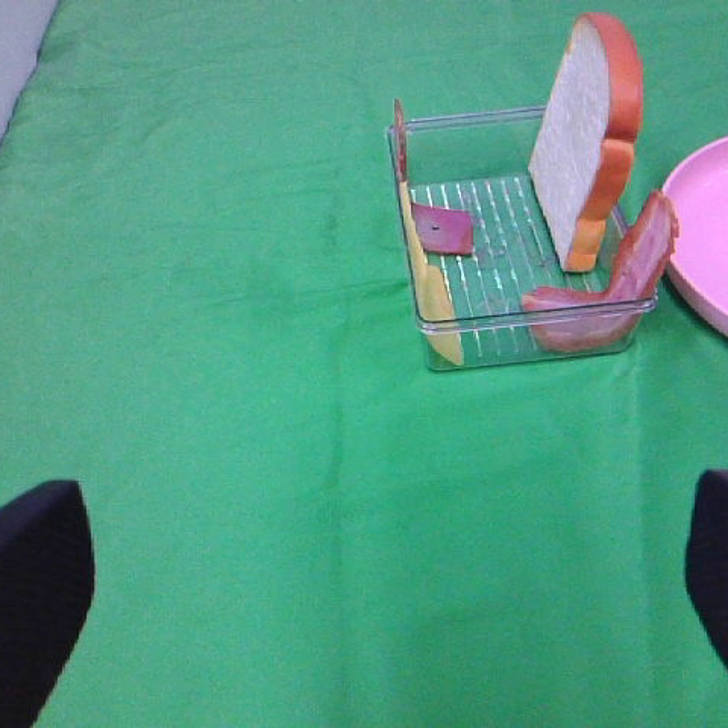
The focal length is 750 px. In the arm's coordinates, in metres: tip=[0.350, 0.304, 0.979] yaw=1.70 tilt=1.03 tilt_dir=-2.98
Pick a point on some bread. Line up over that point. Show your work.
Bread: pixel (581, 160)
Spot straight below the gripper: below the picture
Offset right in the picture ≈ 0.110 m
Offset up in the picture ≈ 0.306 m
Picture right, in the arm's axes = (cos(yaw), sin(yaw)) = (cos(1.70), sin(1.70)) = (-0.129, 0.992)
Picture up, in the arm's axes = (-sin(yaw), cos(yaw)) = (-0.992, -0.129)
Move = offset right × picture right + offset up × picture up = 0.110 × (-0.129, 0.992) + 0.306 × (-0.992, -0.129) = (-0.318, 0.070) m
Target = tip + move = (0.350, 0.304) + (-0.318, 0.070) = (0.032, 0.374) m
Distance to move = √((-0.318)² + 0.070²) = 0.326 m
Already lined up (within 0.02 m)? 0.326 ≥ 0.02, so no
